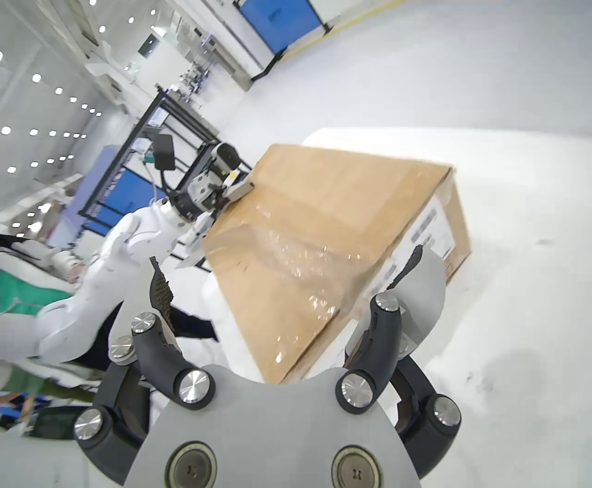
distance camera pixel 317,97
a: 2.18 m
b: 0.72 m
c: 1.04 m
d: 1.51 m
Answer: a
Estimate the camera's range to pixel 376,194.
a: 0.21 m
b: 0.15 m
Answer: a
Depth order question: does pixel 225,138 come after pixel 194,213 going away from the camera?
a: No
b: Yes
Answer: b
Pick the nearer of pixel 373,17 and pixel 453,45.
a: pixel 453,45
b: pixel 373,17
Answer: a
